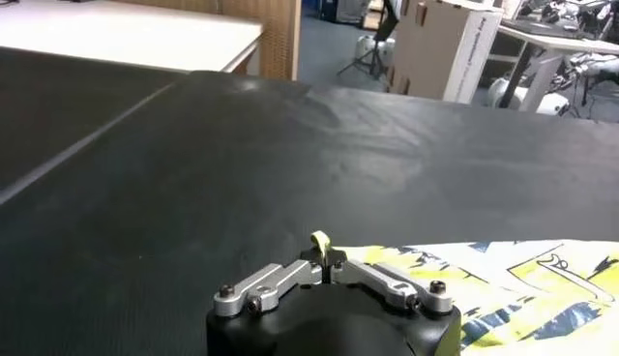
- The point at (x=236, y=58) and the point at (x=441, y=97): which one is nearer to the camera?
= point at (x=236, y=58)
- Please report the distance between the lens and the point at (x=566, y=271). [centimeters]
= 23.8
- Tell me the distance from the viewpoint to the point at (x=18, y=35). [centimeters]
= 64.7
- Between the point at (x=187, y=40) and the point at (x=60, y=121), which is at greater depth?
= point at (x=187, y=40)
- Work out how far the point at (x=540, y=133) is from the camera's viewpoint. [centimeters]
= 46.2
